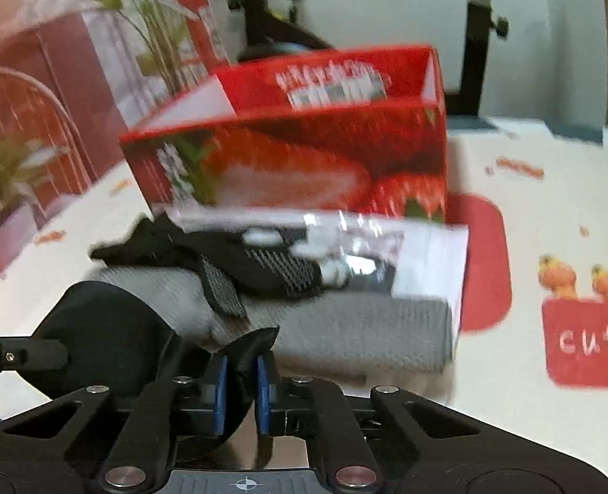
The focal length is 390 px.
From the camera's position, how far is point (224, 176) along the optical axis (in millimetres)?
345

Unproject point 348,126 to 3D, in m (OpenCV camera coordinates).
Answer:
(0.035, -0.089, 0.280)

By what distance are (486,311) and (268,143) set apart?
21.3 centimetres

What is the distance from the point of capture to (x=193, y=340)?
25.7 cm

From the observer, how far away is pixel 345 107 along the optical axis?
27.1cm

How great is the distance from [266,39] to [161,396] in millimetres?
1088

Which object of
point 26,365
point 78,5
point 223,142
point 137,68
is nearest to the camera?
point 26,365

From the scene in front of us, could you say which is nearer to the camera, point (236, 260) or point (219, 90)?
point (236, 260)

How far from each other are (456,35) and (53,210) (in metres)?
1.175

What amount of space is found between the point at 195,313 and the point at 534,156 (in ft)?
1.402

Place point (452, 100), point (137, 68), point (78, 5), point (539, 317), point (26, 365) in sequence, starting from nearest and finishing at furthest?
point (26, 365)
point (539, 317)
point (78, 5)
point (137, 68)
point (452, 100)

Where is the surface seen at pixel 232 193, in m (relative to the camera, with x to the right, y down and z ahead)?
(-0.065, -0.050, 0.356)

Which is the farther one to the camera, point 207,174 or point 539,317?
point 207,174

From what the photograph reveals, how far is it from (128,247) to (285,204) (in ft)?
0.461

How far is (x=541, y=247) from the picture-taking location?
0.298m

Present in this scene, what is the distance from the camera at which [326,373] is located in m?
0.221

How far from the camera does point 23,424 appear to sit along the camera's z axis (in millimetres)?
57

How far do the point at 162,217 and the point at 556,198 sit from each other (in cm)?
39.5

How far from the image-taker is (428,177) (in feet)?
0.943

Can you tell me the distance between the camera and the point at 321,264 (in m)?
0.259

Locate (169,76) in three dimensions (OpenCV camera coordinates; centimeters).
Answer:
(-28.3, -38.2, 77.1)

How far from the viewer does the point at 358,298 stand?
235mm

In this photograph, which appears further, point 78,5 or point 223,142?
point 78,5
